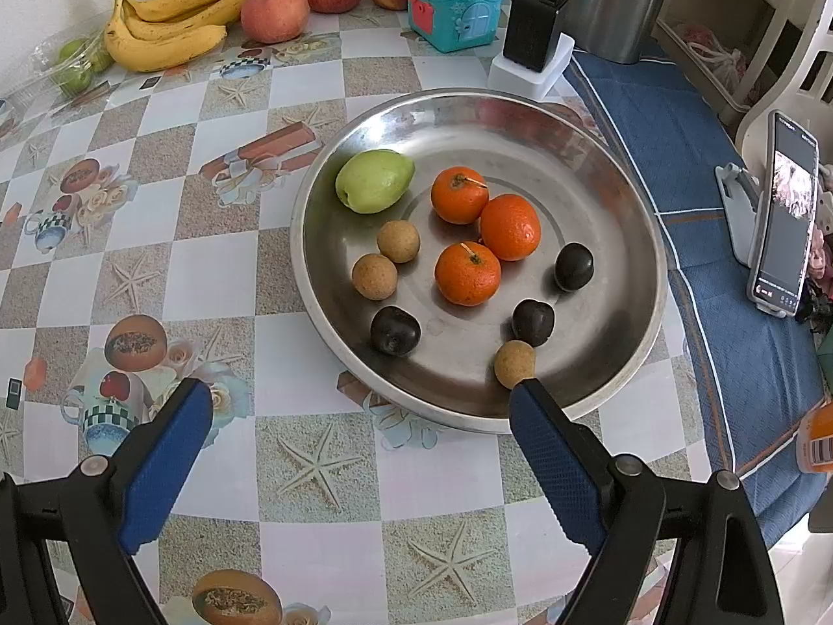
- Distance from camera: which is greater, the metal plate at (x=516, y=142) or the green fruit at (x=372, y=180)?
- The metal plate.
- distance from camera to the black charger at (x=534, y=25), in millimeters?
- Approx. 244 mm.
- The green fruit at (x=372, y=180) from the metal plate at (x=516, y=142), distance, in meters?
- Approx. 0.125 m.
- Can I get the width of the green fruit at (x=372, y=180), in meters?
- Approx. 0.041 m.
